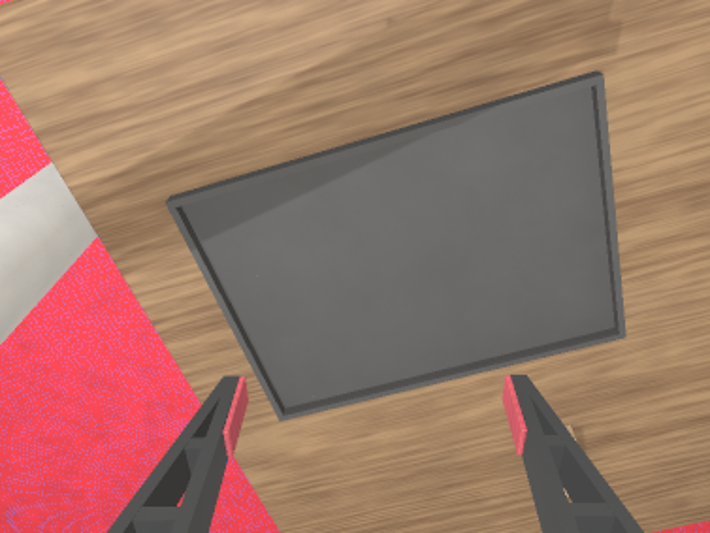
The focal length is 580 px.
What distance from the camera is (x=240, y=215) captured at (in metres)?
0.439

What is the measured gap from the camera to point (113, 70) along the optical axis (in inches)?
15.51

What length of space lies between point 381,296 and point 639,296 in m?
0.218

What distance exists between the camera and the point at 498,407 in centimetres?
53.4

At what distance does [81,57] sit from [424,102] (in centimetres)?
22.6

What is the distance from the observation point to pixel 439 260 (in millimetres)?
455

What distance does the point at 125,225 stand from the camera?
17.64 inches

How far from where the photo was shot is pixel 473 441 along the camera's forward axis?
556mm

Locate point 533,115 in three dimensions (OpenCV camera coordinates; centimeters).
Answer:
(12.6, -10.5, 39.9)

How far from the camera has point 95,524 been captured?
1.675m

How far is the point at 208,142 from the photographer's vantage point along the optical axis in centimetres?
41.6

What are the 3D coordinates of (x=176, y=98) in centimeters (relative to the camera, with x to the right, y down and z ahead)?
(-11.9, -11.3, 40.2)

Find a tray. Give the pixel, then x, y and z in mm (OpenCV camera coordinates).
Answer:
(419,251), at (52, -11, 452)
